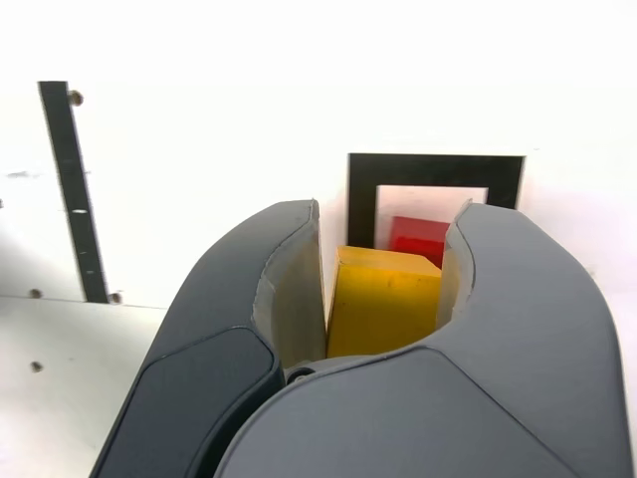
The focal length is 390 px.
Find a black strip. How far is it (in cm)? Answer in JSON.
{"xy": [54, 92], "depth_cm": 23.7}
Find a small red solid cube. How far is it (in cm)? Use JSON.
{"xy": [414, 236], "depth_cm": 19.7}
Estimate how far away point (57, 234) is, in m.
0.27
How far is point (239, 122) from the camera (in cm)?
22.8
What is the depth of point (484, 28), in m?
0.20
